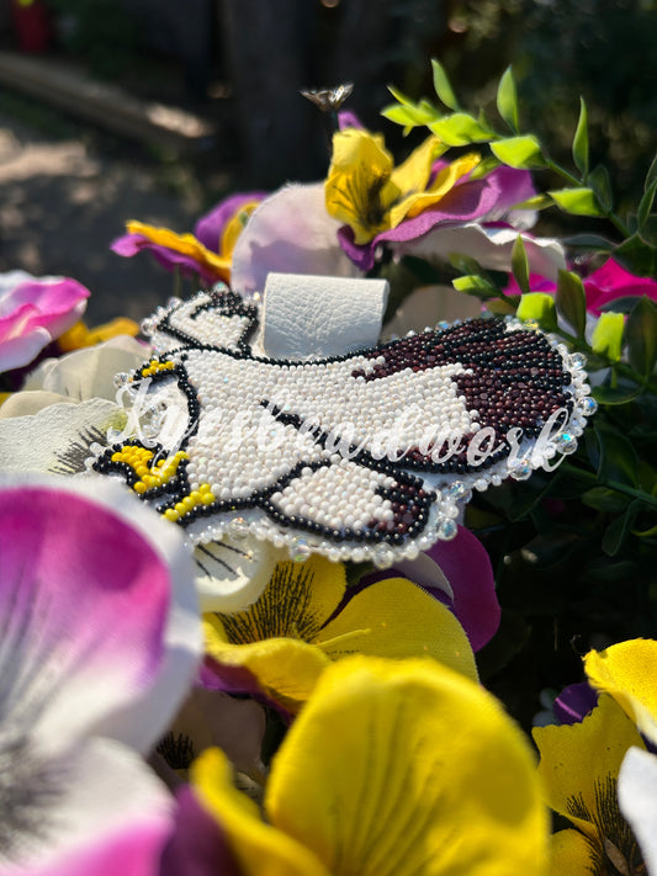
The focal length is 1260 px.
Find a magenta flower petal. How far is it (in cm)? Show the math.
Pixel: (428, 219)
Edge pixels: (346, 254), (496, 190)
Span in pixels = √((496 - 346)² + (254 - 190)²) = 163 px
Real span ≈ 3.6 cm
Distance from the camera = focal length × real span / span in pixels = 1260 × 3.6 / 163 = 27.8 cm
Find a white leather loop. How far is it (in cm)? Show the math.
Pixel: (321, 316)
Edge pixels: (261, 322), (385, 308)
Span in pixels = √((385 - 261)² + (322 - 308)²) = 125 px
Real span ≈ 2.5 cm
Distance from the camera = focal length × real span / span in pixels = 1260 × 2.5 / 125 = 25.2 cm
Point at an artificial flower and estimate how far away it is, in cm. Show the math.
Pixel: (327, 631)
Edge pixels: (206, 643), (452, 616)
Span in pixels = √((452 - 206)² + (643 - 616)²) = 247 px
Real span ≈ 4.3 cm
Distance from the camera = focal length × real span / span in pixels = 1260 × 4.3 / 247 = 21.9 cm
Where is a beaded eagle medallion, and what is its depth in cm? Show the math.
Pixel: (337, 428)
Edge pixels: (96, 457), (584, 420)
Span in pixels = √((584 - 96)² + (457 - 420)²) = 489 px
Real span ≈ 8.9 cm
Distance from the camera = focal length × real span / span in pixels = 1260 × 8.9 / 489 = 22.9 cm
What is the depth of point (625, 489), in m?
0.245
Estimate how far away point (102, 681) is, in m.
0.176
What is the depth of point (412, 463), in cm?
22.5
